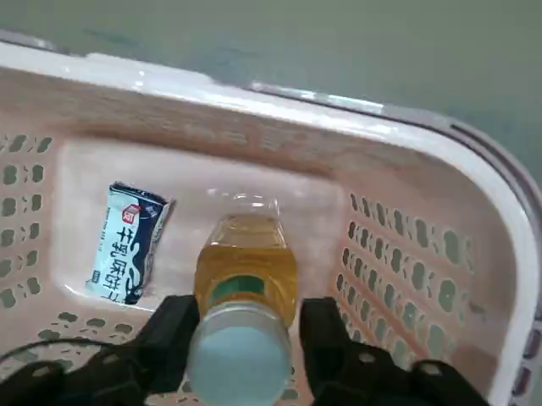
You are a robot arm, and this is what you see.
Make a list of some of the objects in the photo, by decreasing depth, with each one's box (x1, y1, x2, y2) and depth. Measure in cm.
blue white snack packet: [86, 182, 172, 304]; 24.9 cm
pink plastic basket: [0, 44, 542, 405]; 16.1 cm

